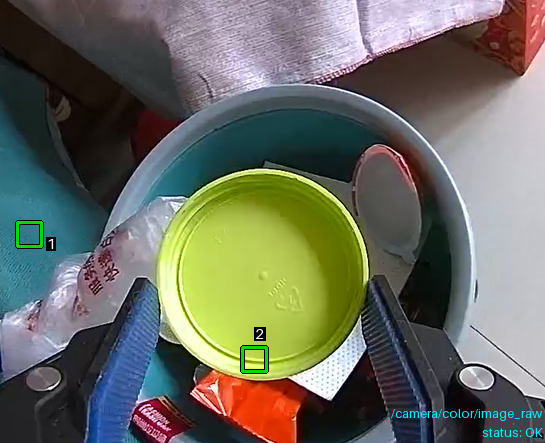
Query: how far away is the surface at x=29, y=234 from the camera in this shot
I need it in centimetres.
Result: 34.0 centimetres from the camera.
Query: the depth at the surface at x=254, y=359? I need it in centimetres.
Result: Depth: 12.6 centimetres.
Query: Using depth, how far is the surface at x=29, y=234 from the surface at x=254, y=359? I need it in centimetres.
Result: They're about 28.6 centimetres apart.
